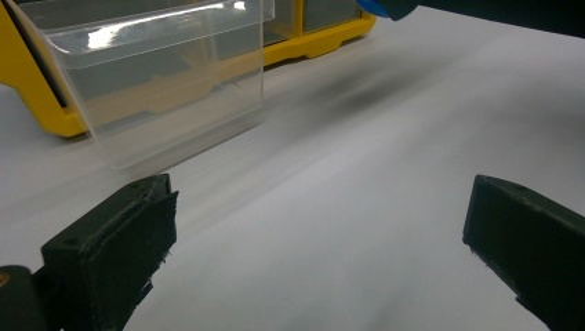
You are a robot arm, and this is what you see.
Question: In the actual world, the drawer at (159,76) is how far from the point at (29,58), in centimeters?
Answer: 9.2 centimeters

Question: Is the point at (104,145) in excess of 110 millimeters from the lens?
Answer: yes

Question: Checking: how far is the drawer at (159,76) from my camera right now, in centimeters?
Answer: 17.1 centimeters

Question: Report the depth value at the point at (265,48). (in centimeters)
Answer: 32.2 centimeters

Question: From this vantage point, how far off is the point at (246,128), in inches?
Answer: 10.0 inches

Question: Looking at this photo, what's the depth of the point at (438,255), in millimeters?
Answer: 168 millimeters

